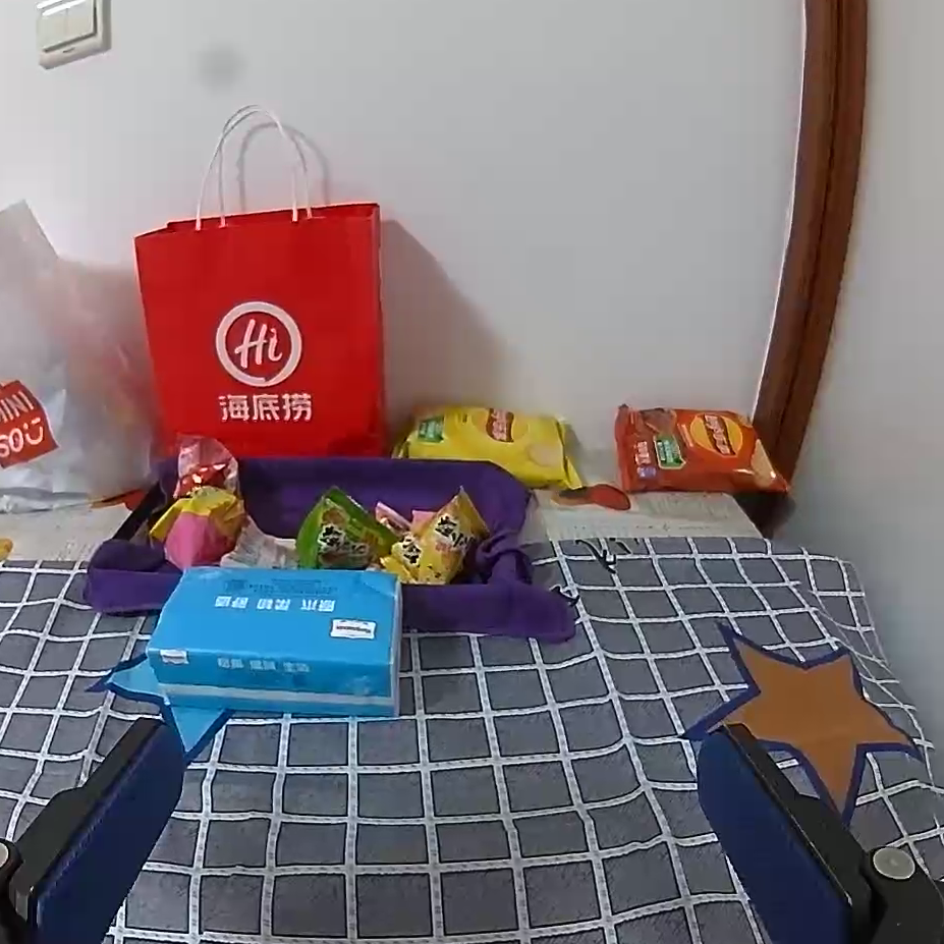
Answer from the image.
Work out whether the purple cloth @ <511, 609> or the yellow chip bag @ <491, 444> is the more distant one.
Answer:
The yellow chip bag.
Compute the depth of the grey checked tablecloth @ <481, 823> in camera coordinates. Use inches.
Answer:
Approximately 12.6 inches.
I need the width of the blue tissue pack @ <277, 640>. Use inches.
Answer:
Approximately 3.6 inches.
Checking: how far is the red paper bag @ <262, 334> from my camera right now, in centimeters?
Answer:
Approximately 53.7 centimeters.
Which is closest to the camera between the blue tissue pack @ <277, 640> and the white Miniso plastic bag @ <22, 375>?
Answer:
The blue tissue pack.
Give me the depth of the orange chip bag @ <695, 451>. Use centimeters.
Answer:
Approximately 63.9 centimeters.
